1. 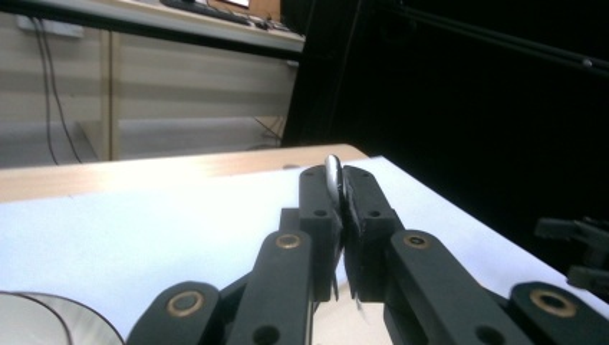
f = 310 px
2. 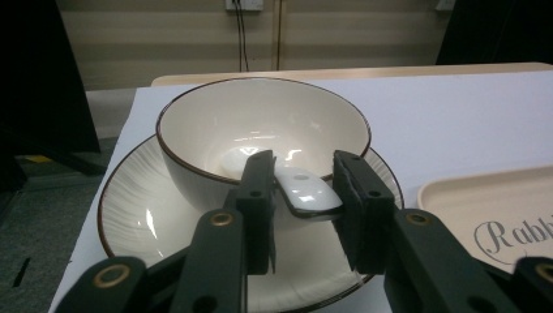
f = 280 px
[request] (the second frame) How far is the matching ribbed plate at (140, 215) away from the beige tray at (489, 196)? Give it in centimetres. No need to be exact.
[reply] About 25cm.
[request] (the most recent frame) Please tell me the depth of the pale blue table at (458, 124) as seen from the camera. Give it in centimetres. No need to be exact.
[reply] The camera is 31cm from the pale blue table at (458, 124).
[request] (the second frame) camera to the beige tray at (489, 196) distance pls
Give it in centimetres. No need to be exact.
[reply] About 22cm from the camera.
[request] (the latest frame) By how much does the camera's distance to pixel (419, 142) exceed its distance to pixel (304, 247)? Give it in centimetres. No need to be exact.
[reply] Approximately 11cm.
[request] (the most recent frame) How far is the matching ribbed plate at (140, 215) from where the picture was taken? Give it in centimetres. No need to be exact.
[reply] Depth: 17cm.
